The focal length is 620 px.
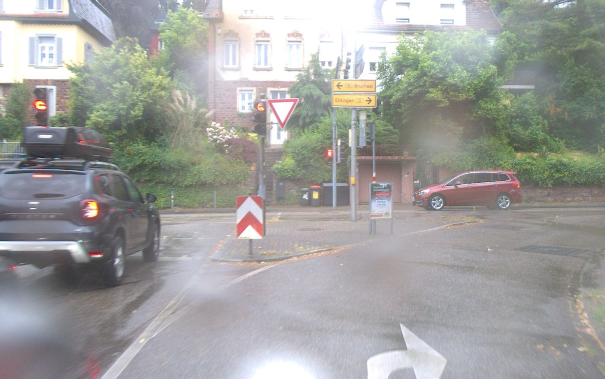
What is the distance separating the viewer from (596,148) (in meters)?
37.5

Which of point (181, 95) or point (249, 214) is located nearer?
point (249, 214)

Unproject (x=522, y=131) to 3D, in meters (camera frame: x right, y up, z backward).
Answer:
(13.24, 3.30, -36.76)

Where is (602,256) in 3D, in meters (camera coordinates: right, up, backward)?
(5.56, -1.18, -11.26)

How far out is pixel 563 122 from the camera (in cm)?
3742

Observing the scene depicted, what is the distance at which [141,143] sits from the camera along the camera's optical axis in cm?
3479

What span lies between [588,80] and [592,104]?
1403 millimetres

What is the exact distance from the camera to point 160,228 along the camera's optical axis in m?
11.4

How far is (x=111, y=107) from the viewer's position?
3309cm

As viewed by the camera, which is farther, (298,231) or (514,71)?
(514,71)

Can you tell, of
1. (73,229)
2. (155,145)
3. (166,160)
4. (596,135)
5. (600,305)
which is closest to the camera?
(600,305)

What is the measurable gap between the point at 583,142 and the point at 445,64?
11216 millimetres

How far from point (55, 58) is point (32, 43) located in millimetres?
1712

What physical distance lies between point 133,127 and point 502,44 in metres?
21.4

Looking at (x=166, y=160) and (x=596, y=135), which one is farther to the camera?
(x=596, y=135)

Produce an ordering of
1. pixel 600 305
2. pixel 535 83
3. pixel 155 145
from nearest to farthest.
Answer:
pixel 600 305 < pixel 155 145 < pixel 535 83

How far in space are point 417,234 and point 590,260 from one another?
185 inches

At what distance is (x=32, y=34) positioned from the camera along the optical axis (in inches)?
1616

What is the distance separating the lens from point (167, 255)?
1137cm

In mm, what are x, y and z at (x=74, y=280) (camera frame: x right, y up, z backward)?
(-2967, -1120, -8285)

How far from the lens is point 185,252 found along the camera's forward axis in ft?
38.2

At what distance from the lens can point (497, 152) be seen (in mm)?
32937

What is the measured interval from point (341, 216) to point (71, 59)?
86.8 ft
